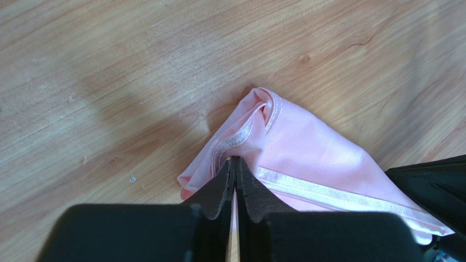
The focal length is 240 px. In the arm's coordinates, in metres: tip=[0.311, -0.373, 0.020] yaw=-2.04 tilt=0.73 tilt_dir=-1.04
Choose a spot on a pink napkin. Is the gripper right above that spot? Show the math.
Pink napkin: pixel (321, 173)
Spot straight below the gripper: (228, 158)
Offset right in the picture ≈ 0.073 m
Offset up in the picture ≈ -0.019 m
Picture right, in the arm's axes = (cos(yaw), sin(yaw)) = (cos(-2.04), sin(-2.04)) = (-0.452, -0.892)
Picture up, in the arm's axes = (-sin(yaw), cos(yaw)) = (0.892, -0.452)
Move = offset right × picture right + offset up × picture up = 0.073 × (-0.452, -0.892) + (-0.019) × (0.892, -0.452) = (-0.050, -0.057) m
Goal = tip + move = (0.311, -0.373) + (-0.050, -0.057) = (0.261, -0.430) m
Distance to move = √((-0.050)² + (-0.057)²) = 0.076 m
Lined up (within 0.02 m)? 0.076 ≥ 0.02, so no
